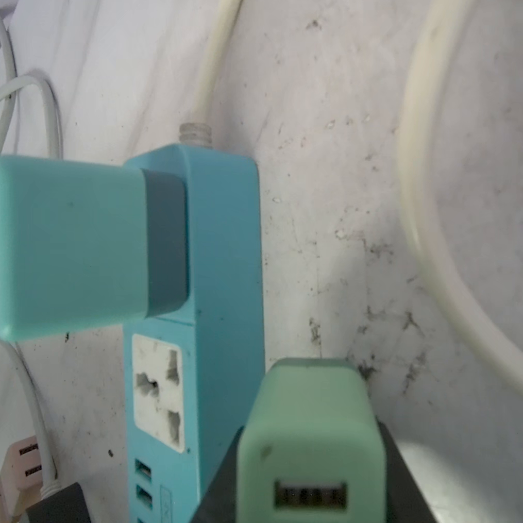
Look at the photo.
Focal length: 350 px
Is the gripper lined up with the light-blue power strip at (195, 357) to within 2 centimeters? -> no
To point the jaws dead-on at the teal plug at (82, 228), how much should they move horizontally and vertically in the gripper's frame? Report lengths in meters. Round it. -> left 0.06, up 0.05
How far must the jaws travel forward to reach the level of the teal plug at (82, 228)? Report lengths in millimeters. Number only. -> 20
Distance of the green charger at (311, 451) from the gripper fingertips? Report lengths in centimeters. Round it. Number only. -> 4
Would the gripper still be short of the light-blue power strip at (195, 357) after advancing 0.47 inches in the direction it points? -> yes
